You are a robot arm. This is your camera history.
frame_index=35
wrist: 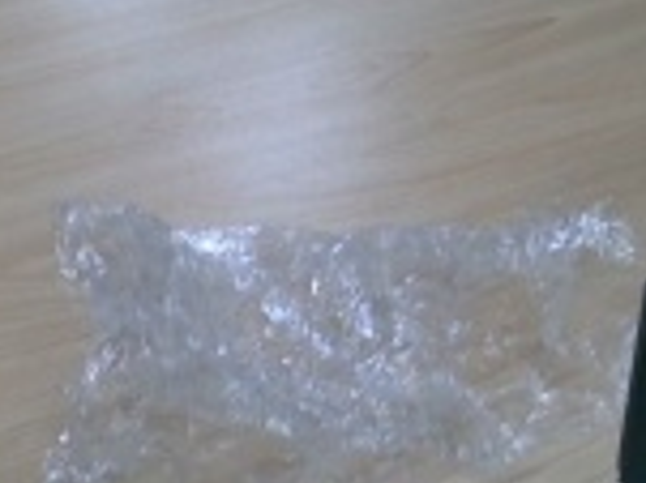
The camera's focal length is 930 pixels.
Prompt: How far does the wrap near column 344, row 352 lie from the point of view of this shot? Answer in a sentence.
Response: That's 26.4 cm.

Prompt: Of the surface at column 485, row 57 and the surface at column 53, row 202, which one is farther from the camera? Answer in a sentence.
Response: The surface at column 485, row 57 is deeper.

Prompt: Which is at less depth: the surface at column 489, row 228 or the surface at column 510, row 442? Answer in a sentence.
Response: The surface at column 510, row 442 is closest.

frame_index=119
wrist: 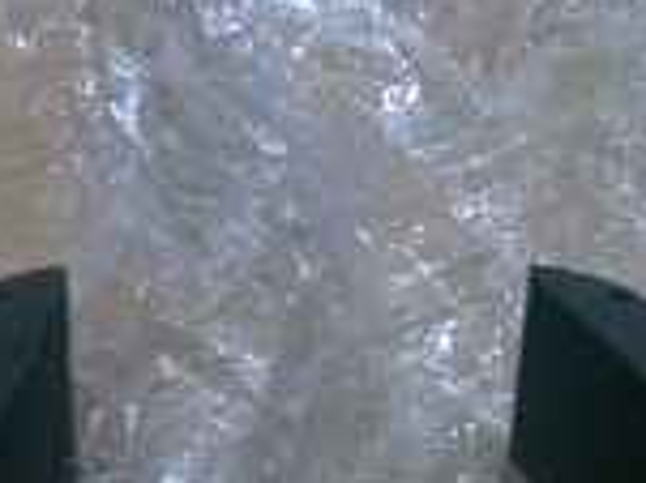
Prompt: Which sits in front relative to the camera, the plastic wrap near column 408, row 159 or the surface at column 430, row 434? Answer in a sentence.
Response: That's the surface at column 430, row 434.

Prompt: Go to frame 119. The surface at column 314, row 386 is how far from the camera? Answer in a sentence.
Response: It's roughly 11.6 cm from the lens.

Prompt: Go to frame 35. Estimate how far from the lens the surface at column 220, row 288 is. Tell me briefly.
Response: 27.4 cm, roughly.

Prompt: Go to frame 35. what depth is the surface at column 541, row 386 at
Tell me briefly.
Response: Around 26.5 cm.

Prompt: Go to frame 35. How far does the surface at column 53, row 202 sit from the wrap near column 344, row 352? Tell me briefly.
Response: Just about 11.2 cm.

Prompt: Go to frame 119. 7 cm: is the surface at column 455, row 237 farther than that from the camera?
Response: Yep.

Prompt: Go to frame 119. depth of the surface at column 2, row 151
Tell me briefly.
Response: About 12.7 cm from the camera.

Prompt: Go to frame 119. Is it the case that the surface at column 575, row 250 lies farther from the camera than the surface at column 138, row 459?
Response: Yep.

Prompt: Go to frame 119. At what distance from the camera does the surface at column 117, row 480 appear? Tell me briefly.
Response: Roughly 10.6 cm.

